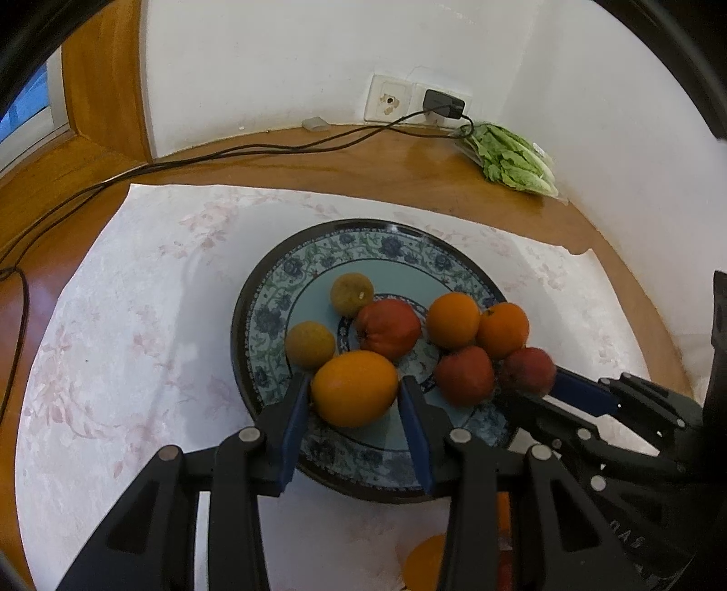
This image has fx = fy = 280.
<question>What is the distance between the camera and the orange near (355,387)?
[a] 0.06 metres
[b] 0.11 metres</question>
<answer>b</answer>
<question>Tell me the distance from the viewpoint to the spot at (508,153).
[a] 0.21 metres
[b] 0.58 metres
[c] 0.35 metres
[d] 0.96 metres</question>
<answer>c</answer>
<question>Relative to the camera, is the spot at (402,138) nearer than the spot at (126,397)?
[a] No
[b] Yes</question>
<answer>a</answer>
<question>whether the spot at (163,429) is farther from the viewer than the spot at (245,458)
[a] Yes
[b] No</question>
<answer>a</answer>
